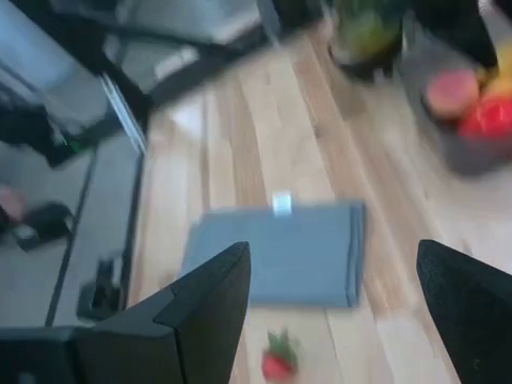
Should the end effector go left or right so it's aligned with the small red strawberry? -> I'd say left.
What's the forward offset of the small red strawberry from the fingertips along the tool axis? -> I'd say 13.9cm.
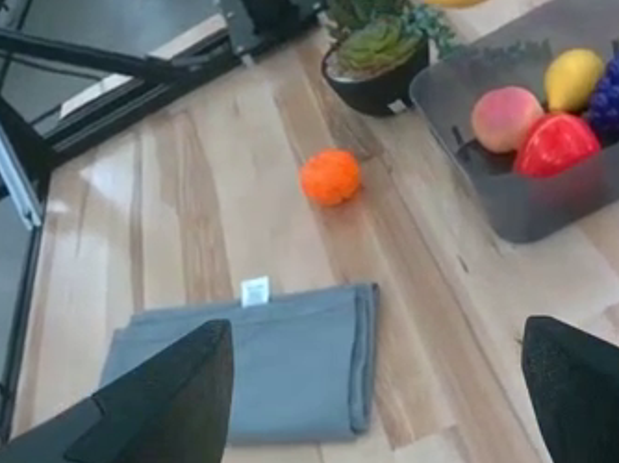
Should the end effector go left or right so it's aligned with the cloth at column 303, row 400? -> I'd say left.
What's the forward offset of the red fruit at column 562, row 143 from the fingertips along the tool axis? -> I'd say 29.8cm.
